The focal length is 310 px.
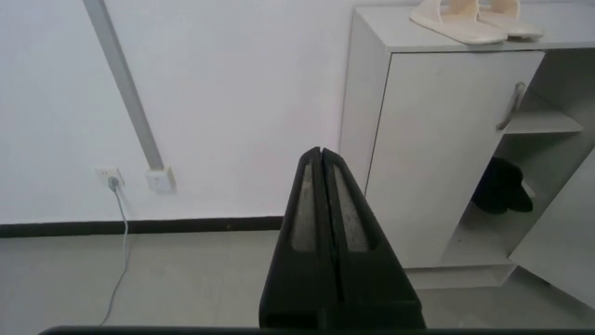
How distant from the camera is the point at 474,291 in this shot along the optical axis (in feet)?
3.376

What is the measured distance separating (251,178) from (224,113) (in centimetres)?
25.0

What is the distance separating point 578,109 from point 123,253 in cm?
144.2

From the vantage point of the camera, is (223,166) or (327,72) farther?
(223,166)

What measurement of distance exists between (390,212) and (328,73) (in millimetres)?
402

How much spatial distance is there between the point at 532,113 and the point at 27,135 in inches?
55.73

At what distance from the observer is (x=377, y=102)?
57.0 centimetres

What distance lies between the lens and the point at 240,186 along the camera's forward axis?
1064 mm

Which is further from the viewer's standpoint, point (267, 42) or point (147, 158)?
point (147, 158)

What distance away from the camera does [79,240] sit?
1154mm

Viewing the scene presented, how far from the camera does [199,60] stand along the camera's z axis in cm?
79.8

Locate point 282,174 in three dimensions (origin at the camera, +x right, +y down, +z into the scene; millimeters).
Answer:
(-39, 13, 1039)

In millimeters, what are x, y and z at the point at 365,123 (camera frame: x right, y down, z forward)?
(155, -102, 655)

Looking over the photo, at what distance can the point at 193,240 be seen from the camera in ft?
3.805

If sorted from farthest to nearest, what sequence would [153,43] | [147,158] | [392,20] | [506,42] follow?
[147,158] > [153,43] > [392,20] > [506,42]

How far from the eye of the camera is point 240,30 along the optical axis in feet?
2.495

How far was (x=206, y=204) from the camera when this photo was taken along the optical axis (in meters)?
1.110

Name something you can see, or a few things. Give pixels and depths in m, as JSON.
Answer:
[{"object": "shelf", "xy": [544, 121], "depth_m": 0.753}]
